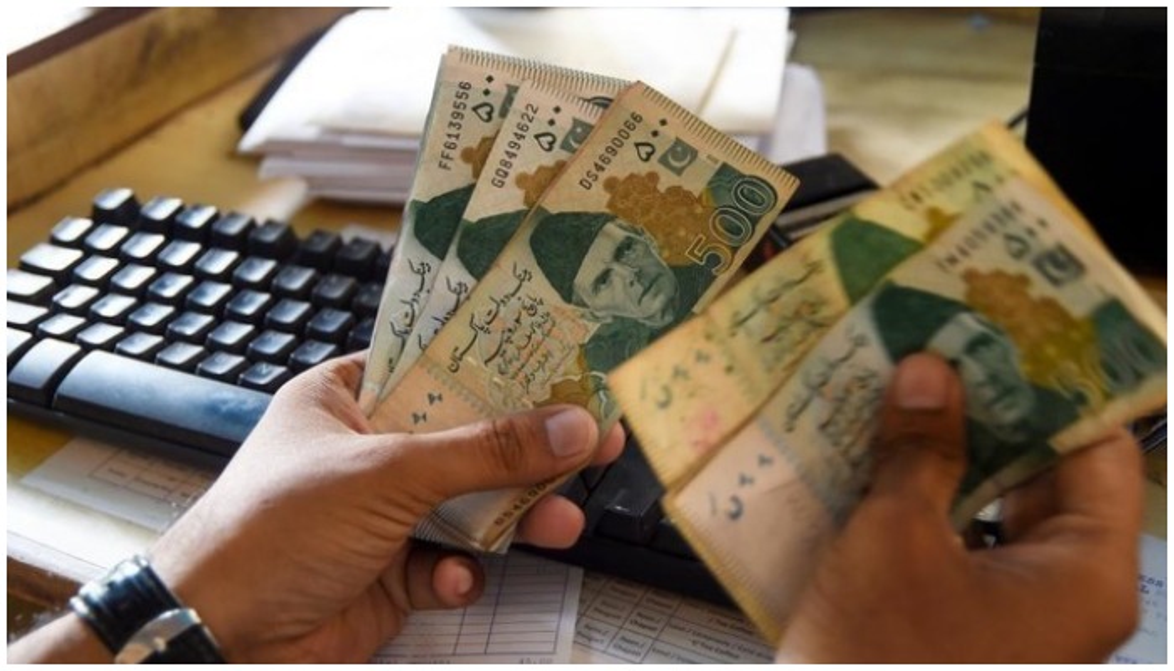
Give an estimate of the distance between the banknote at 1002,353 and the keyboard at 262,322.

Straight line: 0.295 m.

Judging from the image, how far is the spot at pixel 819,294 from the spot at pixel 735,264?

roughly 0.071 m

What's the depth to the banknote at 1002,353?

Roughly 0.523 m.

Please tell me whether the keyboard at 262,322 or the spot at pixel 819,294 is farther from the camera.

My answer is the keyboard at 262,322.

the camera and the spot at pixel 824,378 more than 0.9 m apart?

no

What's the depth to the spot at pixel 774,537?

About 0.534 m from the camera.

